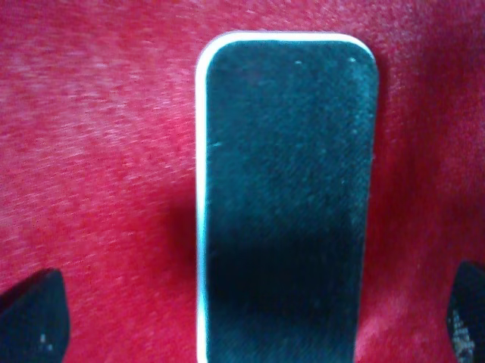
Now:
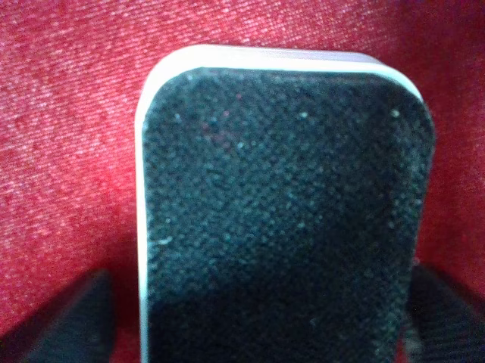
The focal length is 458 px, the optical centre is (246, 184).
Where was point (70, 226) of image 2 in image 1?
[148, 160]
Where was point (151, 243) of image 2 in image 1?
[208, 146]
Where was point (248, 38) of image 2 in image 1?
[263, 28]
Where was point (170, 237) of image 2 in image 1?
[220, 142]
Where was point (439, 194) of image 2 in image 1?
[400, 132]
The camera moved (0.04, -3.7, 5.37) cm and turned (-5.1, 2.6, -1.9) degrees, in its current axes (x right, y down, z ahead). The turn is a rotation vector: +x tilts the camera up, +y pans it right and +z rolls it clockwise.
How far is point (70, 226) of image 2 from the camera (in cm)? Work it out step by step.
Same point in image 1: (148, 160)
Lens distortion: small
Without the rotation = (148, 160) rotated by (5.1, -2.6, 1.9) degrees = (127, 115)
Disparity in y = 115 - 226 = -111 px
Pixels from centre = 115 - 184 = -69 px
Depth = (focal length * move down - pixels from centre * move ahead) / disparity = (458 * (-3.7) - (-69) * 5.37) / (-111) = (-1694.6 - (-370.53)) / (-111) = -1324.07 / (-111) = 11.9 cm
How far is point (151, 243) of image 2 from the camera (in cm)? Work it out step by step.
Same point in image 1: (208, 146)
Lens distortion: small
Without the rotation = (208, 146) rotated by (5.1, -2.6, 1.9) degrees = (188, 103)
Disparity in y = 103 - 243 = -140 px
Pixels from centre = 103 - 184 = -81 px
Depth = (focal length * move down - pixels from centre * move ahead) / disparity = (458 * (-3.7) - (-81) * 5.37) / (-140) = (-1694.6 - (-434.97)) / (-140) = -1259.63 / (-140) = 9.0 cm
